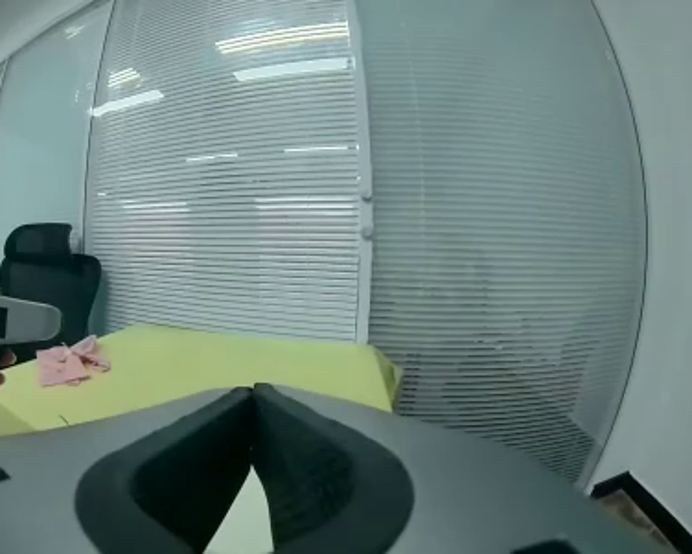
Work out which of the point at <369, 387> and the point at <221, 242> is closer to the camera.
The point at <369, 387>.
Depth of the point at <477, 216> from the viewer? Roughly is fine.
~81 centimeters.
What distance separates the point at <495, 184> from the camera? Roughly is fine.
~80 centimeters.
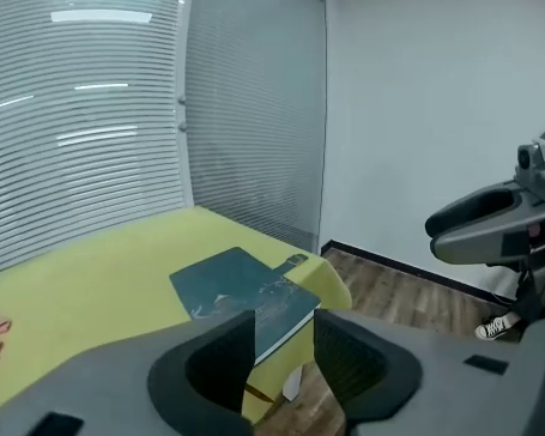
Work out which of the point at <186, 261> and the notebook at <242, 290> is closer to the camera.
The notebook at <242, 290>.
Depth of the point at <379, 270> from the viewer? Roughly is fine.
~139 centimeters.
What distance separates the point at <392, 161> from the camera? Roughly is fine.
~120 centimeters.
